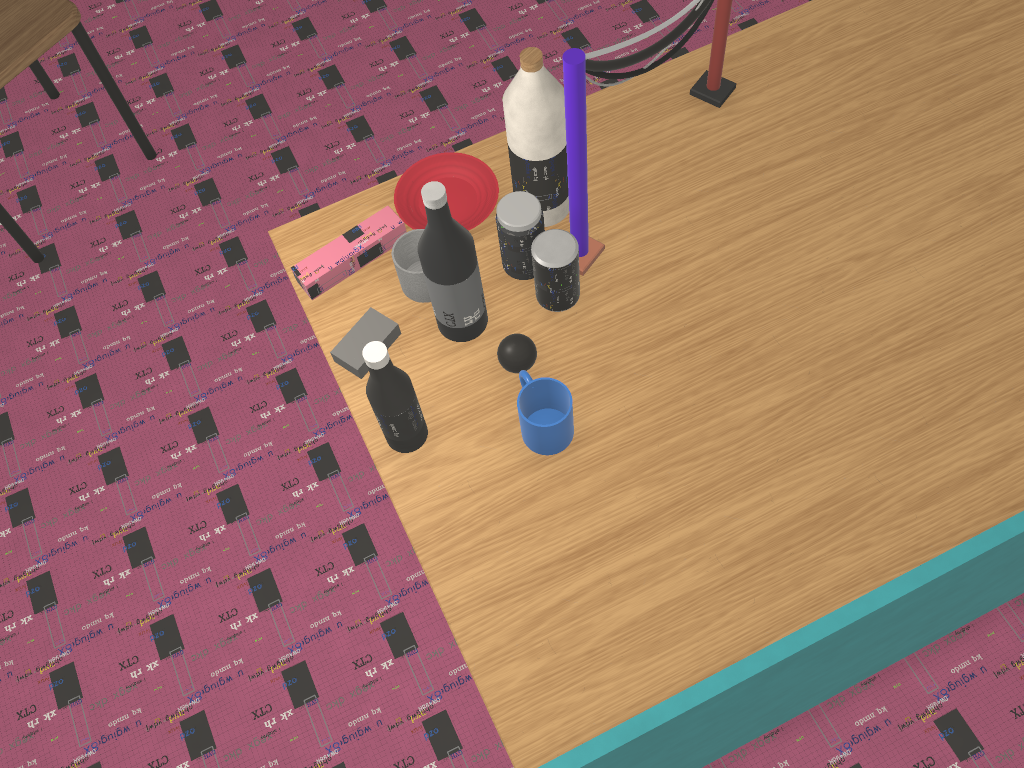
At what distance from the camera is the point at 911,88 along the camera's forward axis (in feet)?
5.400

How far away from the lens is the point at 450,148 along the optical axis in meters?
2.505

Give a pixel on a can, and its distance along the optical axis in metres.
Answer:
(556, 269), 1.395 metres

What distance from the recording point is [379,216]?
1.554 meters

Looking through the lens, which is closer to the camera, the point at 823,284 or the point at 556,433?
the point at 556,433

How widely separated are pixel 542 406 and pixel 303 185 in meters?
1.315

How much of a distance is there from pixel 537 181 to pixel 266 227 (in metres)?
1.147

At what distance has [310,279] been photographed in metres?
1.509

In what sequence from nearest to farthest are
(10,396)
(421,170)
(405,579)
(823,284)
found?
(823,284) < (421,170) < (405,579) < (10,396)

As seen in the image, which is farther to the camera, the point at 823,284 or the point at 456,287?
the point at 823,284

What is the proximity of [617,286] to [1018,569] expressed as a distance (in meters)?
0.716

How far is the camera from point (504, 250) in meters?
1.473

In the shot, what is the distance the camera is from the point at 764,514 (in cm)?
132.5

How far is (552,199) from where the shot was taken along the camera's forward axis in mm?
1517

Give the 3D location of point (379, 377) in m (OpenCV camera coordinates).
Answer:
(-0.163, -0.008, 1.243)

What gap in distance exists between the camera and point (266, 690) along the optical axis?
1.910 m

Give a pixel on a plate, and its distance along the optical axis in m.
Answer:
[460, 183], 1.620 m

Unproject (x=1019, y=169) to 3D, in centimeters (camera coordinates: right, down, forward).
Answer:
(78.0, -33.0, 155.4)

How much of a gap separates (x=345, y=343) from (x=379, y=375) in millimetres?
245
